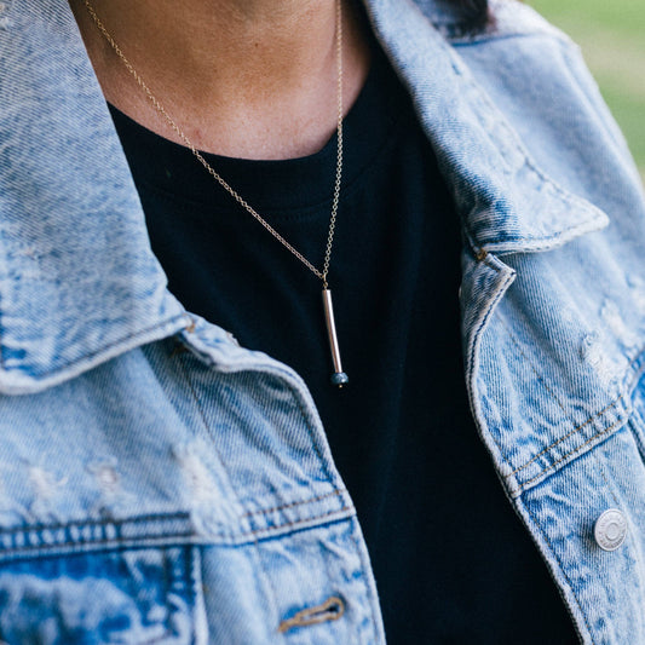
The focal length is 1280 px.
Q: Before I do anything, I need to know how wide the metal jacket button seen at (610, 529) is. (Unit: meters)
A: ~0.018 m
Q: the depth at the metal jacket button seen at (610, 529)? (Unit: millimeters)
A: ~529 mm
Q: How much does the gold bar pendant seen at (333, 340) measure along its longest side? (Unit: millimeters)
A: ~38 mm
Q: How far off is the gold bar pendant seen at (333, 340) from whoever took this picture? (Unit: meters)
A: ~0.508 m
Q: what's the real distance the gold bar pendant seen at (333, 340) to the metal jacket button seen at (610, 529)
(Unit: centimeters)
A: ~14.0 cm
